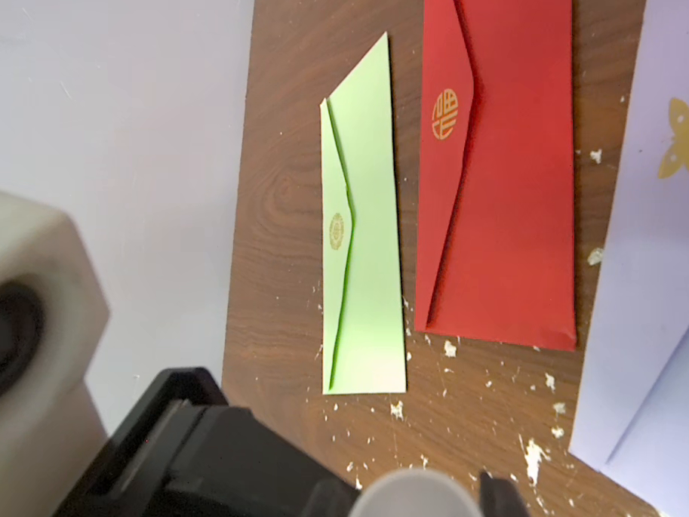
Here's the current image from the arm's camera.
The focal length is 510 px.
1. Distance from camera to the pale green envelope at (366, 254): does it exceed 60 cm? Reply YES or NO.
NO
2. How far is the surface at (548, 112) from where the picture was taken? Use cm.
Approx. 23.1 cm
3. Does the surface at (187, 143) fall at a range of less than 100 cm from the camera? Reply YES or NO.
YES
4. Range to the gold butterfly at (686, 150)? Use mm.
Approx. 169 mm
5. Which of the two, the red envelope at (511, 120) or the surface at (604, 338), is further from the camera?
The red envelope at (511, 120)
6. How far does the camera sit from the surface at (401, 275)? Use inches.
Approx. 13.3 in
